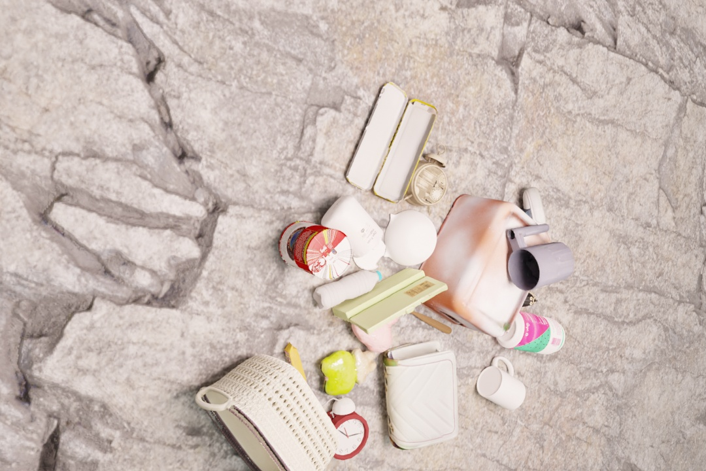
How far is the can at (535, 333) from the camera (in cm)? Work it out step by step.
Opposite edges: (498, 337), (561, 348)
Real size: about 15.0 cm
Apparent size = sqrt((561 - 498)^2 + (348 - 337)^2) = 64 px
Focal length: about 600 px
Depth = focal length * real size / apparent size = 600 * 15.0 / 64 = 140.6 cm
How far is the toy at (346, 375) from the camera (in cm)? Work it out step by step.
Opposite edges: (320, 367), (376, 367)
Real size: about 10.8 cm
Apparent size = 376 - 320 = 56 px
Depth = focal length * real size / apparent size = 600 * 10.8 / 56 = 115.7 cm
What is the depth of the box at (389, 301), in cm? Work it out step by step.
Opposite edges: (332, 310), (446, 285)
Real size: about 22.1 cm
Apparent size = sqrt((446 - 332)^2 + (310 - 285)^2) = 117 px
Depth = focal length * real size / apparent size = 600 * 22.1 / 117 = 113.3 cm
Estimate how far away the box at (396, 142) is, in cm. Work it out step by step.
Opposite edges: (402, 90), (361, 189)
Real size: about 20.6 cm
Apparent size = sqrt((402 - 361)^2 + (189 - 90)^2) = 107 px
Depth = focal length * real size / apparent size = 600 * 20.6 / 107 = 115.5 cm
